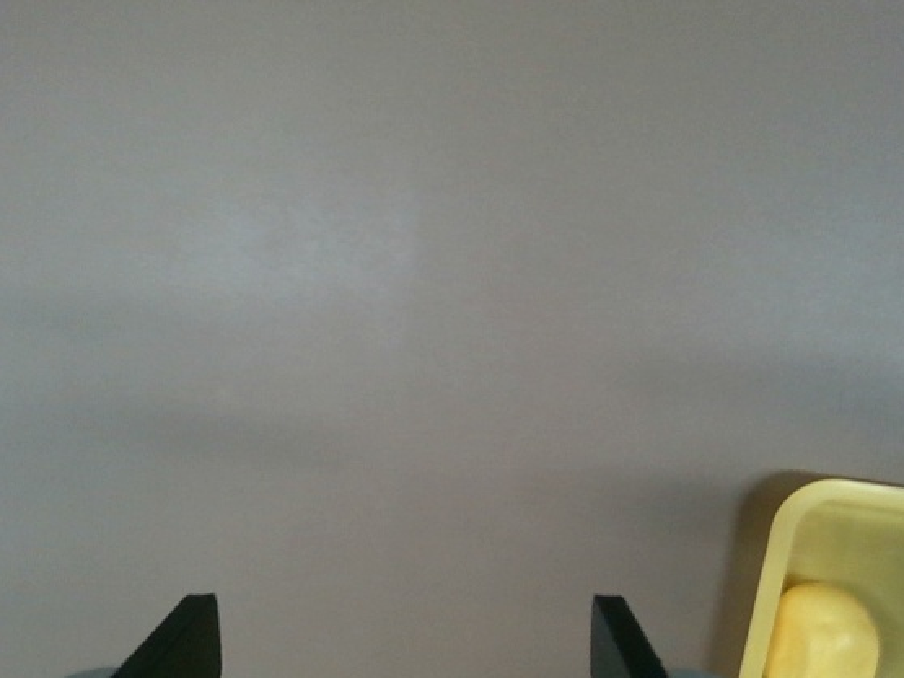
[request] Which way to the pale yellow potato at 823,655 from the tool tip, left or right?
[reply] Horizontally, the pale yellow potato at 823,655 is offset from the gripper to the right.
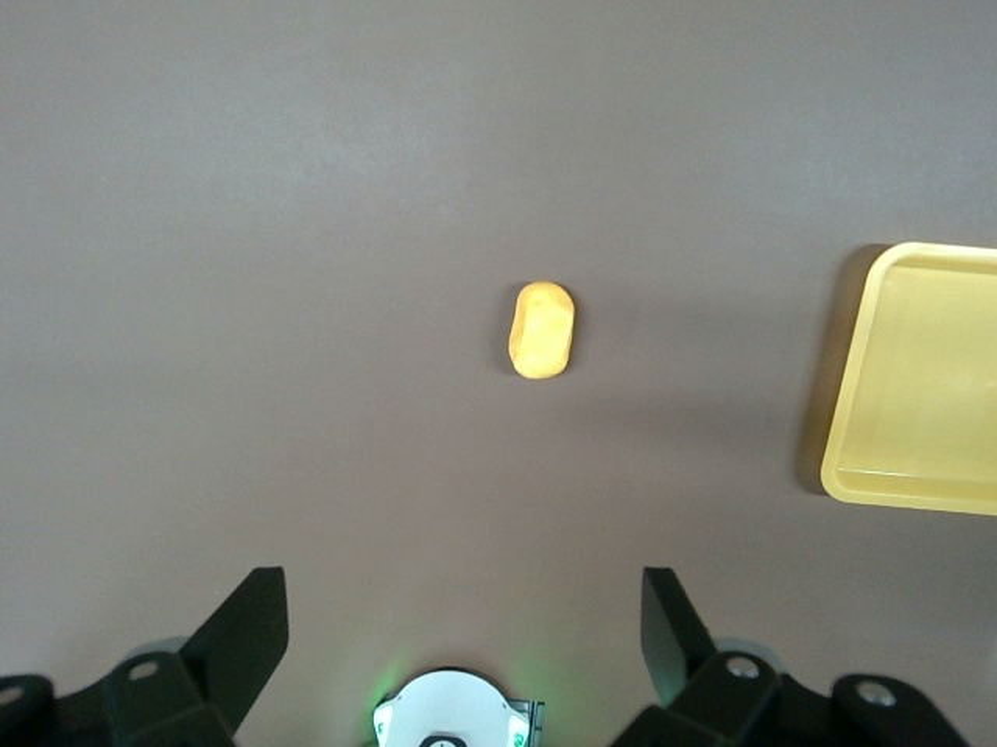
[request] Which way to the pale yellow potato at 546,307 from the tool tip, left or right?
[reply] Horizontally, the pale yellow potato at 546,307 is offset from the gripper to the right.
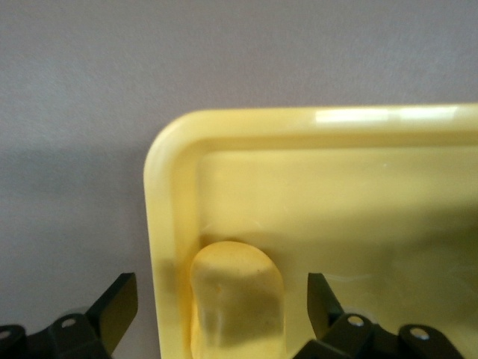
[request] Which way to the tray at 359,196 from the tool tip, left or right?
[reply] Horizontally, the tray at 359,196 is offset from the gripper to the right.
